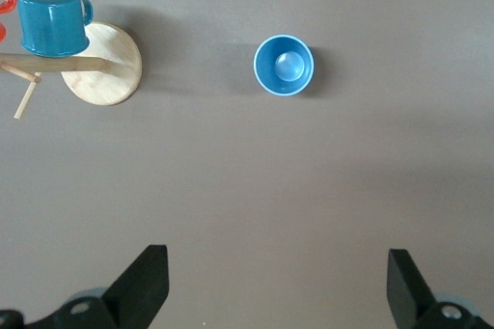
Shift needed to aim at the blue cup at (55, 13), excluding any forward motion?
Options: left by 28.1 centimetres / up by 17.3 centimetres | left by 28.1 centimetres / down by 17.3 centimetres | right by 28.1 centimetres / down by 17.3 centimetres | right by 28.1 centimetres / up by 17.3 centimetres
left by 28.1 centimetres / up by 17.3 centimetres
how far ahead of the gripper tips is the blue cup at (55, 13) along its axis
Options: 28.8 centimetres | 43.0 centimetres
28.8 centimetres
